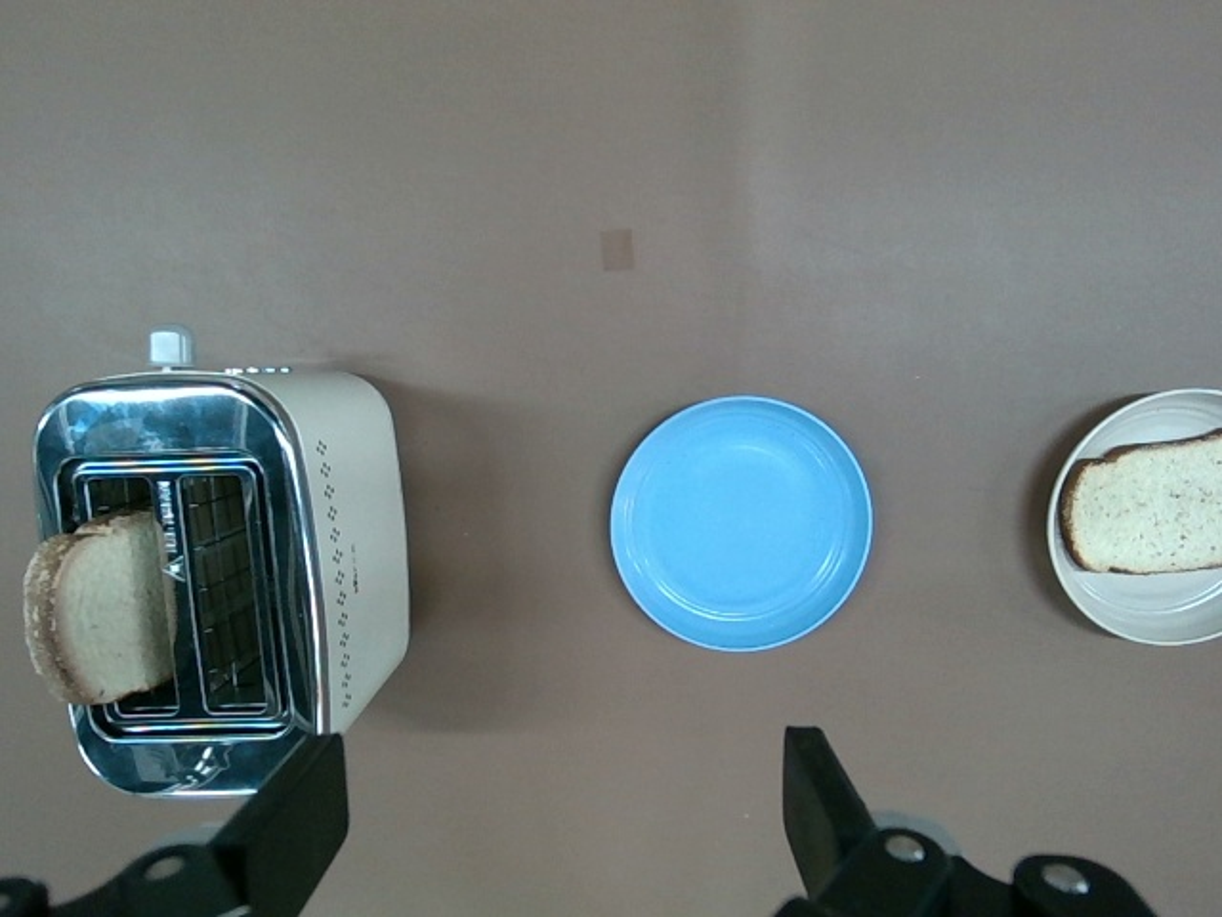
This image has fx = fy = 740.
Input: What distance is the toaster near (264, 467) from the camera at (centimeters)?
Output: 40.2 centimeters
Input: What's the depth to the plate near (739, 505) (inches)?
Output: 22.7 inches
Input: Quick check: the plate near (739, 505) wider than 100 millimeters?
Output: yes
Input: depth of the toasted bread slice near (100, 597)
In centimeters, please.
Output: 39.2 centimeters
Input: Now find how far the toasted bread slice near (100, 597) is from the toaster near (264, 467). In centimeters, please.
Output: 10.9 centimeters
